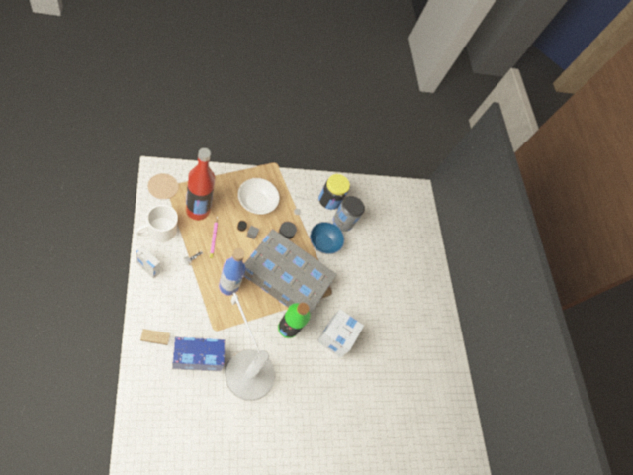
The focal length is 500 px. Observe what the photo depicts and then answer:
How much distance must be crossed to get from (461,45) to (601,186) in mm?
1137

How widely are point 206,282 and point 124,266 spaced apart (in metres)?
0.76

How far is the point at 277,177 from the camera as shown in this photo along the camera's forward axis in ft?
5.51

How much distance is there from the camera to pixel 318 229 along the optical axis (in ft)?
5.29

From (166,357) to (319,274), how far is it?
49.2cm

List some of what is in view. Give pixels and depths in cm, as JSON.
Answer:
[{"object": "box", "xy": [147, 262], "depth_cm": 134.0}, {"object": "cap", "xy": [288, 230], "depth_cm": 157.1}, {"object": "coaster", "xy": [162, 186], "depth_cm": 154.5}, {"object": "block", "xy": [154, 336], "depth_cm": 132.5}]

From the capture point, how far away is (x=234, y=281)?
135.4 cm

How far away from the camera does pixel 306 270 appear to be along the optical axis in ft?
4.86

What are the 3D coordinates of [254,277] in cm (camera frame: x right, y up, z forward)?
(-18.1, -11.7, 145.4)

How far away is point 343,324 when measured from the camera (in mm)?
1412

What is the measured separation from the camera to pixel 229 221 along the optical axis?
1.56 meters

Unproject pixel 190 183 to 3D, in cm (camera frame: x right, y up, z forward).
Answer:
(-34.9, 14.9, 137.0)

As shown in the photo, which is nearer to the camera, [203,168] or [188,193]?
[203,168]

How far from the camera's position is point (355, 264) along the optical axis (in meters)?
1.61

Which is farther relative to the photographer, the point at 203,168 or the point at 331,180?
the point at 331,180

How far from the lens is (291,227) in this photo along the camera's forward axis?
157.9cm

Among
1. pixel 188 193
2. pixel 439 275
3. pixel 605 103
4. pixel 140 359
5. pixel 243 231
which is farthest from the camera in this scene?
pixel 605 103

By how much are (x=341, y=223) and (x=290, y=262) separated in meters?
0.24
